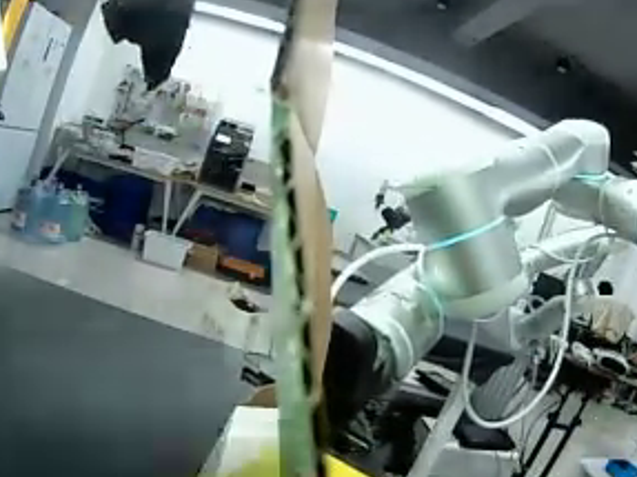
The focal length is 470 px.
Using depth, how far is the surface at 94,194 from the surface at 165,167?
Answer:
My estimate is 0.74 meters.
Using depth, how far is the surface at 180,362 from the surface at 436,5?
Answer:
My estimate is 4.62 meters.
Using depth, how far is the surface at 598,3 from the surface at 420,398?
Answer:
My estimate is 3.33 meters.
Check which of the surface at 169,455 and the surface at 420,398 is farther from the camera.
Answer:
The farther one is the surface at 420,398.
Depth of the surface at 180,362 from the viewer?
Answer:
The surface at 180,362 sits about 0.57 meters away.
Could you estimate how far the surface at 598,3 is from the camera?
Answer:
2.94 meters.
